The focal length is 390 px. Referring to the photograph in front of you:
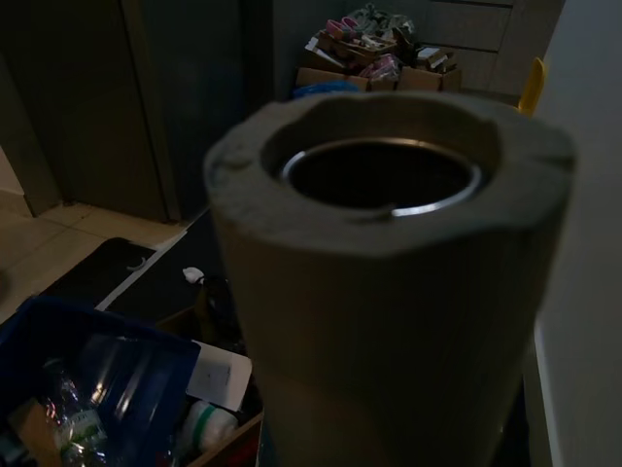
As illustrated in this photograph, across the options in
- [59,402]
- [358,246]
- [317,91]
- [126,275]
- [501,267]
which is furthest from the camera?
[317,91]

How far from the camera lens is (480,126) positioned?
88 mm

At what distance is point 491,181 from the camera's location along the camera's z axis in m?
0.07

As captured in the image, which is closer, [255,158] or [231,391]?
[255,158]

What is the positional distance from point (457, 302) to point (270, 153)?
5.2cm

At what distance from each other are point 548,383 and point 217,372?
0.64 metres

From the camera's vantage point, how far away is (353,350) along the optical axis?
0.07m

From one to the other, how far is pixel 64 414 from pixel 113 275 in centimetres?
58.0

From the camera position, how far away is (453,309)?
3.41 inches

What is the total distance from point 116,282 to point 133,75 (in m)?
0.55

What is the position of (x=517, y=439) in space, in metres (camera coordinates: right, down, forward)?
(0.396, 0.404, 0.769)

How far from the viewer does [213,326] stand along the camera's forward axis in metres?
0.76

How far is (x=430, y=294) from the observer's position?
2.51 inches

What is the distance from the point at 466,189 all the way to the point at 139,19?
3.535 ft

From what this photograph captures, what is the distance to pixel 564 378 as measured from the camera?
0.72 meters

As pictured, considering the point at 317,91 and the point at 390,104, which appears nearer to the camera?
the point at 390,104

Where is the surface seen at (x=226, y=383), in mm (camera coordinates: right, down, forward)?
(-150, 268, 692)

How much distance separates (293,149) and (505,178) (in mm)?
47

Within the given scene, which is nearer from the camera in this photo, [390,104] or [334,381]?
[334,381]

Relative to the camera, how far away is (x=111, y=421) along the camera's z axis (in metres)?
0.59

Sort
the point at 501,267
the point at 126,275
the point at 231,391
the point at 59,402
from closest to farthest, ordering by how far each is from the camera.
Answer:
the point at 501,267 → the point at 59,402 → the point at 231,391 → the point at 126,275

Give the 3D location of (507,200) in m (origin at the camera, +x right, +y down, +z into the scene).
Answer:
(0.031, -0.005, 0.063)

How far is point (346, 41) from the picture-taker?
1.70m
